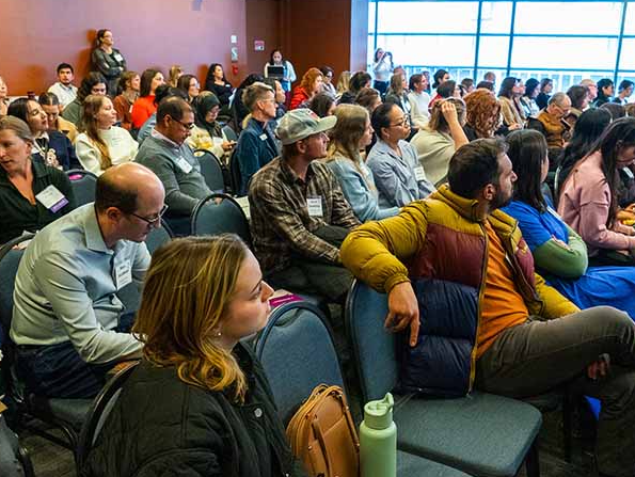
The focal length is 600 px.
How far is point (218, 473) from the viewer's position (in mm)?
1017

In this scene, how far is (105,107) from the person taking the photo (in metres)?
4.22

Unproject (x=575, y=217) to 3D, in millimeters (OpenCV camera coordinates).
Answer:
(1235, -102, 2890)

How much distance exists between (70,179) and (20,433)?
134cm

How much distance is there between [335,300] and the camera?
268cm

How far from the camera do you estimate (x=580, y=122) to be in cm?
372

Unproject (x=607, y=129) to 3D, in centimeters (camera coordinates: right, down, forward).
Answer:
(141, -53, 294)

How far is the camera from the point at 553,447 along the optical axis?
2360 millimetres

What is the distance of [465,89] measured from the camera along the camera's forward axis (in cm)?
927

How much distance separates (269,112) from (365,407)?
3329mm

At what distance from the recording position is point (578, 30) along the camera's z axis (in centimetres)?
1140

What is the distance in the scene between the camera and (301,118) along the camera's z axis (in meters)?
2.77

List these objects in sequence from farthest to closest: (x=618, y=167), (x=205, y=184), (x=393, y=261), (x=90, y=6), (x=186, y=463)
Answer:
(x=90, y=6) > (x=205, y=184) > (x=618, y=167) > (x=393, y=261) > (x=186, y=463)

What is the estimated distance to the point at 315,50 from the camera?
493 inches

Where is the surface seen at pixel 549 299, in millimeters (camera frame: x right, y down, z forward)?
(824, 217, 2145)

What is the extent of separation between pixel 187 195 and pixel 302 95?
4325 mm

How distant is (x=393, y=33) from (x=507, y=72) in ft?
8.41

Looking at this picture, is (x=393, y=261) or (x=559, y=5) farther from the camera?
(x=559, y=5)

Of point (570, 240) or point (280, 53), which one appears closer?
point (570, 240)

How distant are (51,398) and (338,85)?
845 centimetres

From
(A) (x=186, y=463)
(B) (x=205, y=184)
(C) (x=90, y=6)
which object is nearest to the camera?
(A) (x=186, y=463)

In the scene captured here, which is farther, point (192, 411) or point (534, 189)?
point (534, 189)

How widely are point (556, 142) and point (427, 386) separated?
4.67m
